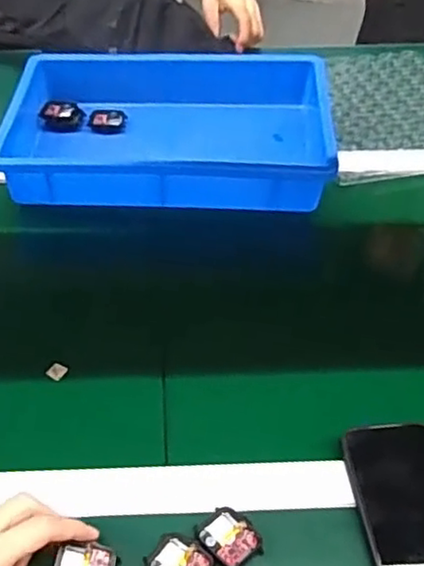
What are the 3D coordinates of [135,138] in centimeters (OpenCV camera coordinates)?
(-9.7, -17.7, 84.5)

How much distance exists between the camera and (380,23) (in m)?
1.384

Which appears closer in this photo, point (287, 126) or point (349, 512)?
point (349, 512)

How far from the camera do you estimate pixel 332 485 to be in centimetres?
49.0

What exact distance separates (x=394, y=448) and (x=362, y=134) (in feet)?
1.613

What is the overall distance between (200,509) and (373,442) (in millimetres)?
149

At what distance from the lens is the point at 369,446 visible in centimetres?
50.0

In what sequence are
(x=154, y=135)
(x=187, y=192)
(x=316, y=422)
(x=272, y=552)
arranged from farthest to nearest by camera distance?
(x=154, y=135) → (x=187, y=192) → (x=316, y=422) → (x=272, y=552)

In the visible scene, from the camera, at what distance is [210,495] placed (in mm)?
481

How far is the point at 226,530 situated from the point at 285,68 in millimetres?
612

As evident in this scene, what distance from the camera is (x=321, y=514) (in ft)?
1.539

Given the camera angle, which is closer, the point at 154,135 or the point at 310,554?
the point at 310,554

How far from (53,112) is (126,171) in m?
0.213

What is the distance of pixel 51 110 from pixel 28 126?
0.043 m

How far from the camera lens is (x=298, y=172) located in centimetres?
71.0

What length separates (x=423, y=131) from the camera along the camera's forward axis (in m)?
0.881

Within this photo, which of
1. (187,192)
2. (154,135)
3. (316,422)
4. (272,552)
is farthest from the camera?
(154,135)

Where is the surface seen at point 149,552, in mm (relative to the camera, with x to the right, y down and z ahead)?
(-46, 198, 443)

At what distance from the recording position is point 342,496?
1.582 feet

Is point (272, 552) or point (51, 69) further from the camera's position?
point (51, 69)

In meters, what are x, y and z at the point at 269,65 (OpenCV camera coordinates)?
(0.070, -0.266, 0.868)

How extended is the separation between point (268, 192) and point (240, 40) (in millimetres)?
392

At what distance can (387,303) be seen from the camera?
1.443 metres
